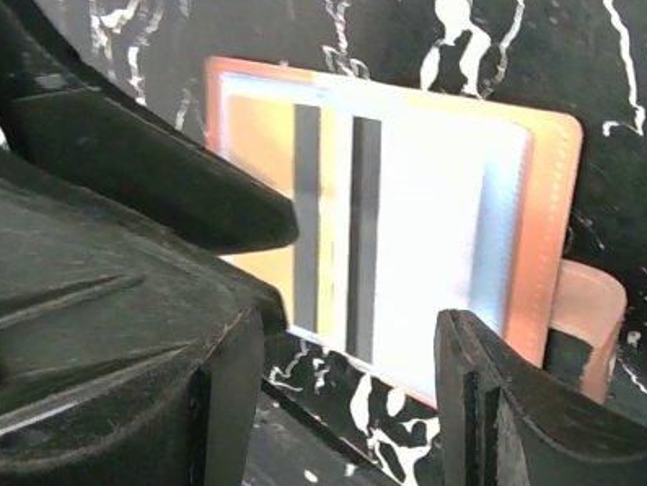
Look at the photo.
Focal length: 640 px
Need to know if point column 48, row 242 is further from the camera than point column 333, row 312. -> No.
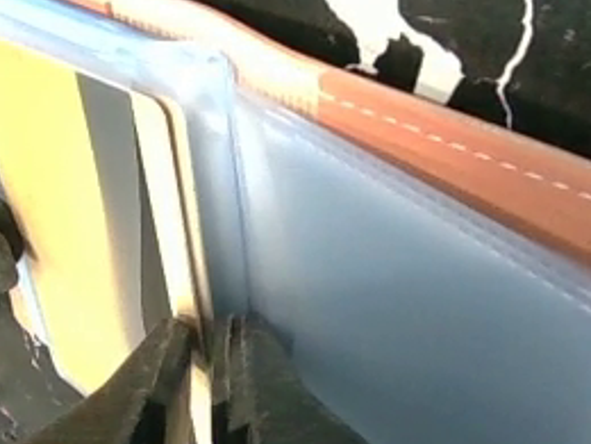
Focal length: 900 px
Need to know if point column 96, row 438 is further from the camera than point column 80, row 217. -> No.
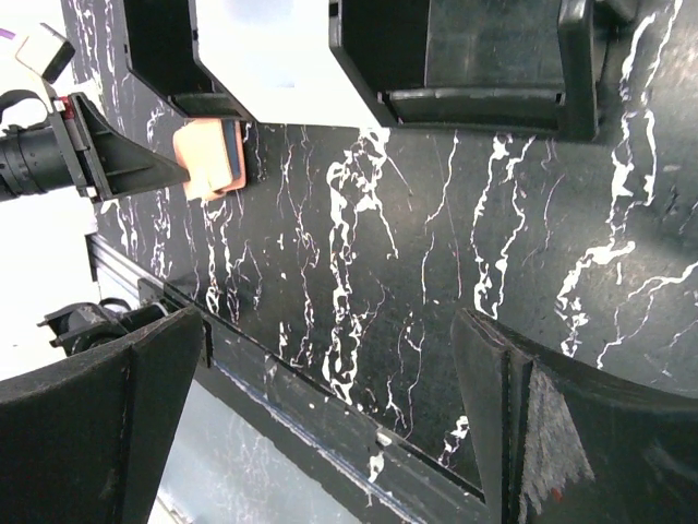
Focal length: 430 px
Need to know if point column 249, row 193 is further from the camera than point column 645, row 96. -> Yes.
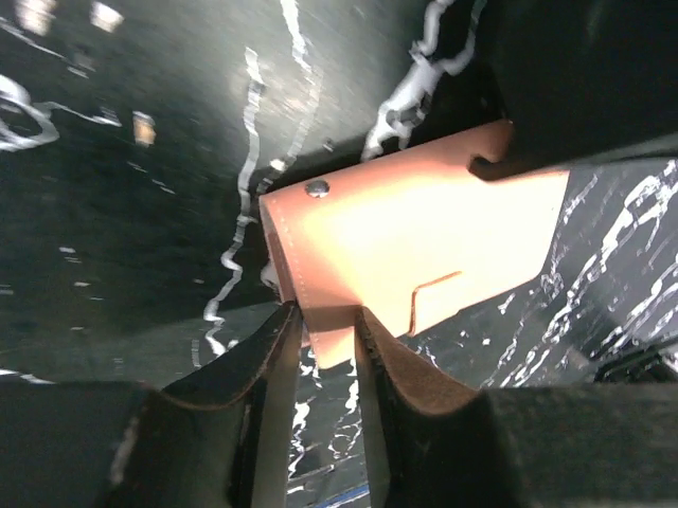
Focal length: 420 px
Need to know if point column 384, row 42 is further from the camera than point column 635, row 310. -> No.
